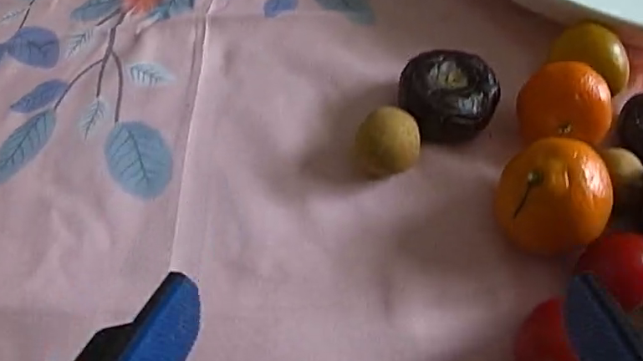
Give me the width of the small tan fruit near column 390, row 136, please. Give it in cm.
2.4 cm wide.

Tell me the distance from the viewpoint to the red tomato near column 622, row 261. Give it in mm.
It's about 151 mm away.

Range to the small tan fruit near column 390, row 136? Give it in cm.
Around 18.4 cm.

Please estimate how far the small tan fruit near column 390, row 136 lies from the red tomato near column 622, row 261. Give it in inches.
~3.6 in

